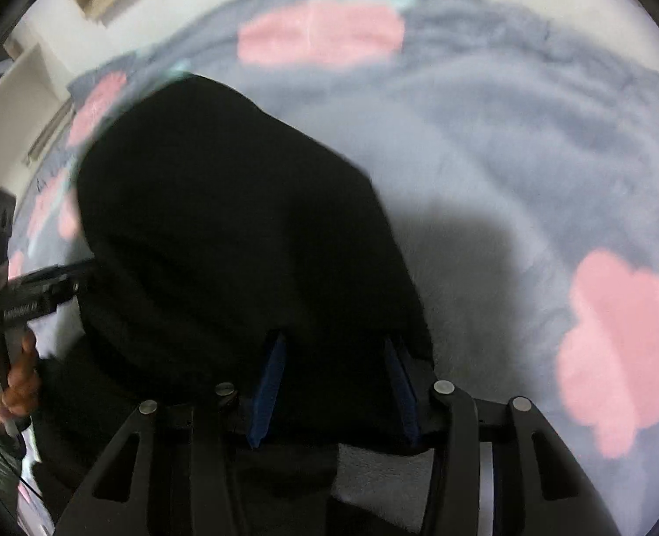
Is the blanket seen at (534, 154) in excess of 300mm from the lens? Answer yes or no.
no
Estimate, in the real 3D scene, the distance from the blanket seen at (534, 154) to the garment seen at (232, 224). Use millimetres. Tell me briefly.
Close to 195mm.
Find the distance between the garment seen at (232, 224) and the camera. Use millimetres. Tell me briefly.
About 130mm from the camera.
